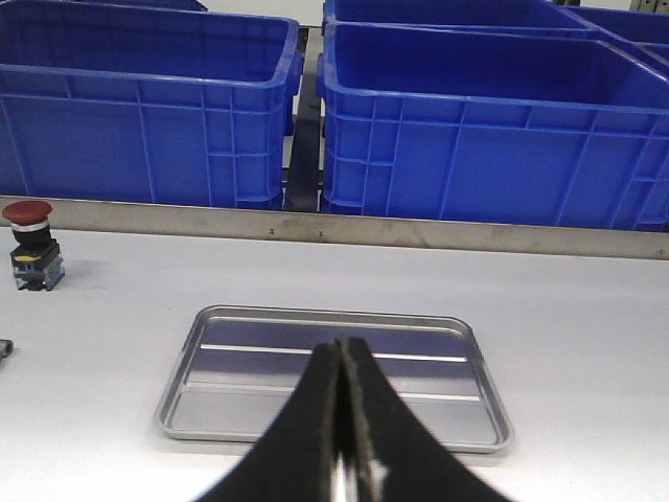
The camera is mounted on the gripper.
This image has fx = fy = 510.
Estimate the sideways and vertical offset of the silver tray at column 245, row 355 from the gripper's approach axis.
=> 7.3 cm left, then 15.8 cm down
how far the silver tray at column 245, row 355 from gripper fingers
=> 30.6 cm
